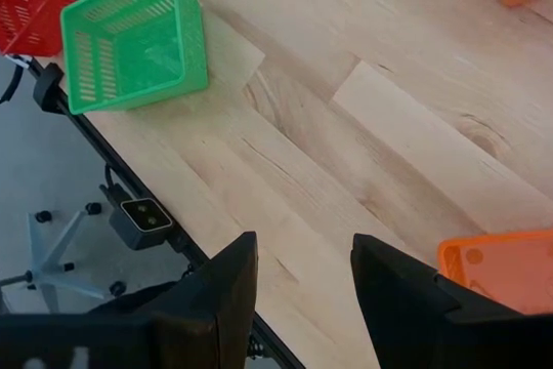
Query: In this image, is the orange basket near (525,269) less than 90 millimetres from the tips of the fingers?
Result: no
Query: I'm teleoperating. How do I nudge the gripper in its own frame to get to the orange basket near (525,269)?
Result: right 171 millimetres, then down 83 millimetres, then forward 107 millimetres
